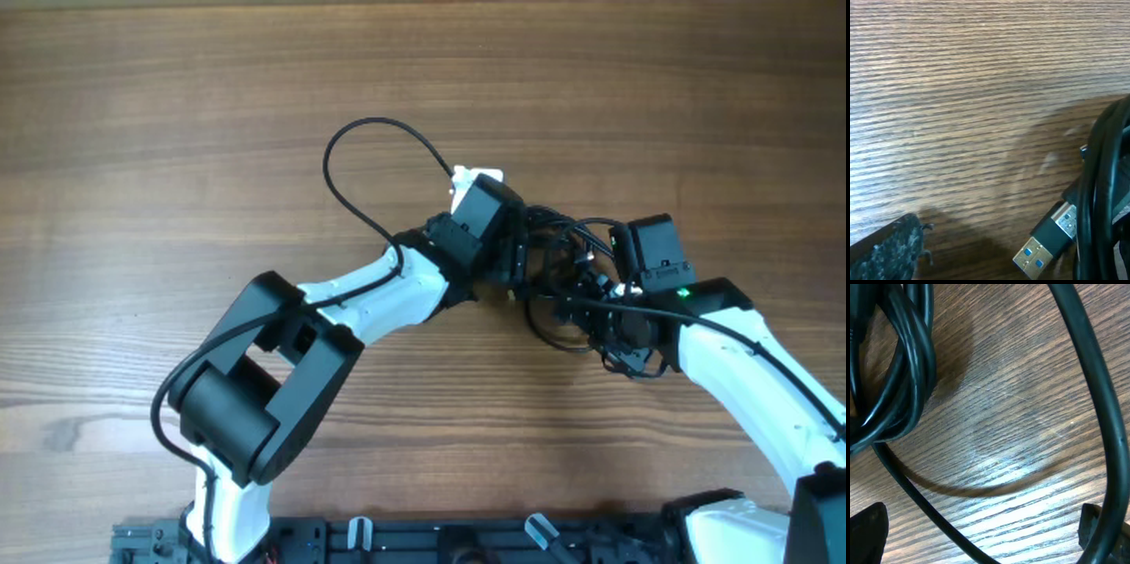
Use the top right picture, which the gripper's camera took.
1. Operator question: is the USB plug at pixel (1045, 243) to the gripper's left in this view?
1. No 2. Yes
1
